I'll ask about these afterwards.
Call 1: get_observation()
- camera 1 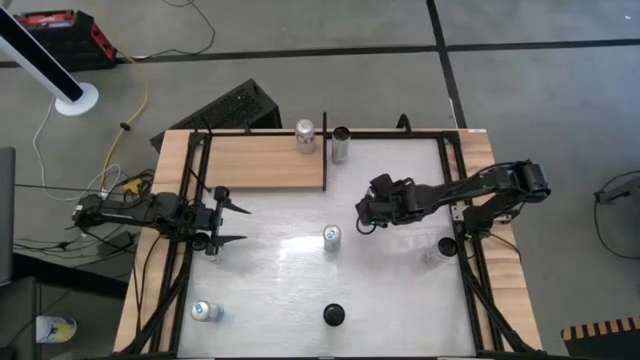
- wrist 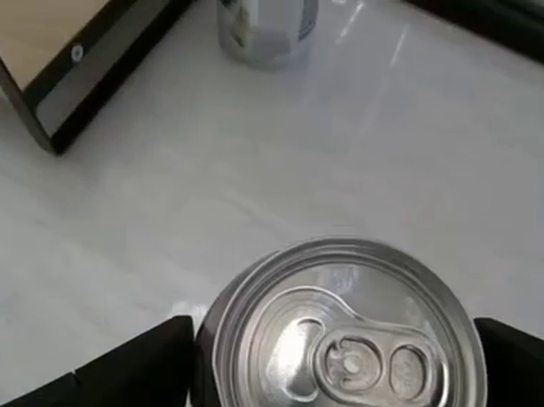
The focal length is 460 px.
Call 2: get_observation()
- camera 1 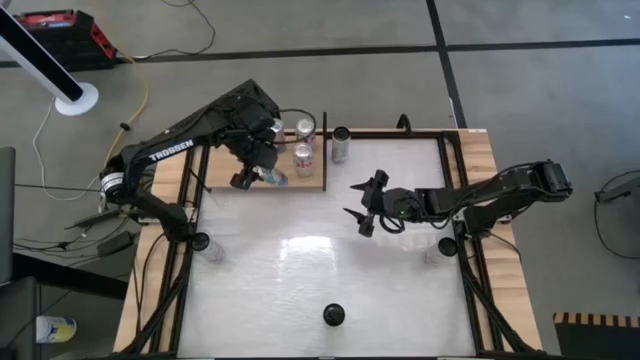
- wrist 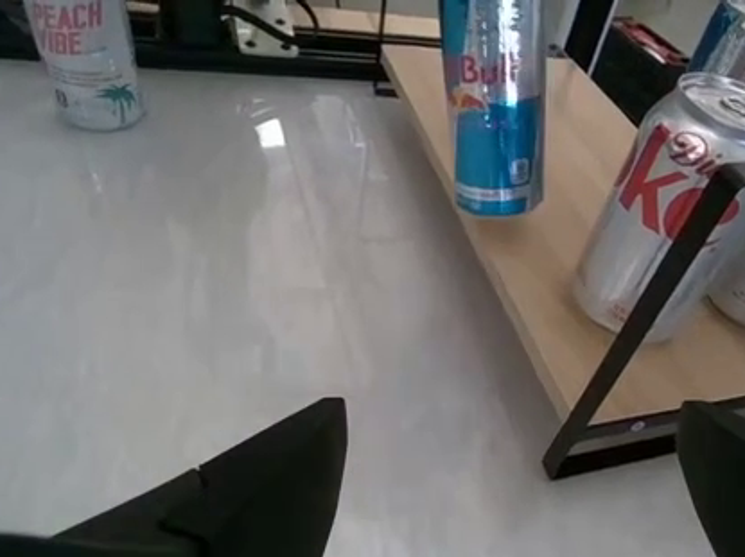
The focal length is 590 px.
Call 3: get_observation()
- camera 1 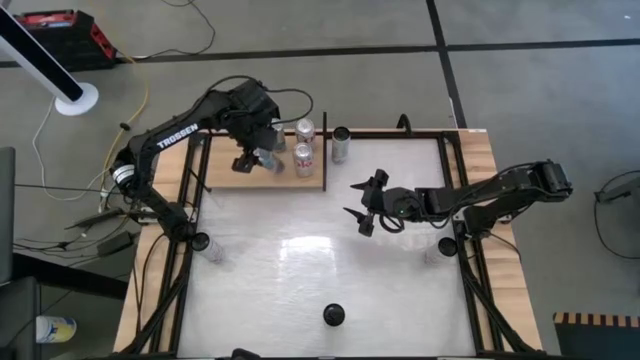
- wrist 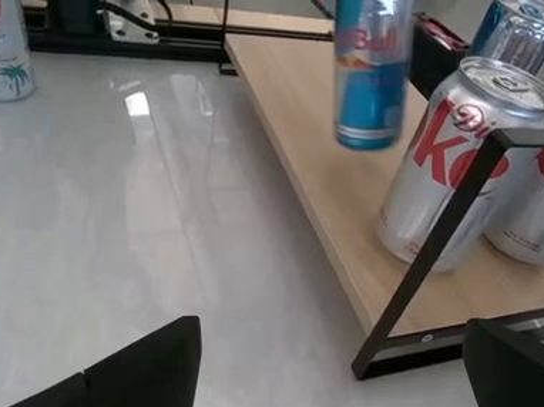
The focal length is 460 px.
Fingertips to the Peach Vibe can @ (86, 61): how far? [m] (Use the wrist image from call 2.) 0.436 meters
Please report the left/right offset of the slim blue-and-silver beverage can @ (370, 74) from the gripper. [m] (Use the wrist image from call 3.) right by 0.046 meters
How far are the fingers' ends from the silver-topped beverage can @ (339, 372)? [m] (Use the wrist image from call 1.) 0.022 meters
